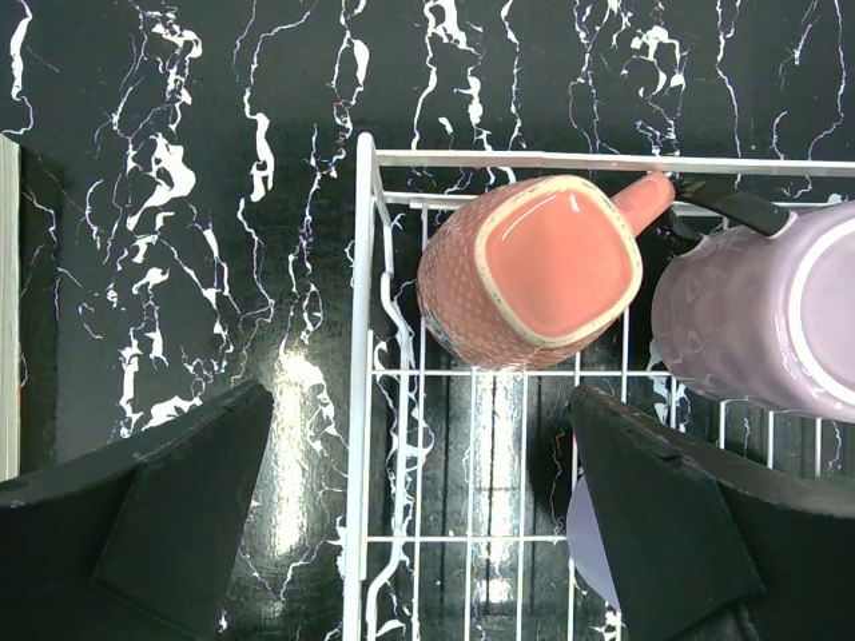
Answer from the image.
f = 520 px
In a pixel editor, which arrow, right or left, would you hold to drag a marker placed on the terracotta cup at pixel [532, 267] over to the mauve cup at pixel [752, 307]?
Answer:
right
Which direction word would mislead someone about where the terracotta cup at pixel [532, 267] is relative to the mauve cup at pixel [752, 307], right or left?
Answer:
right
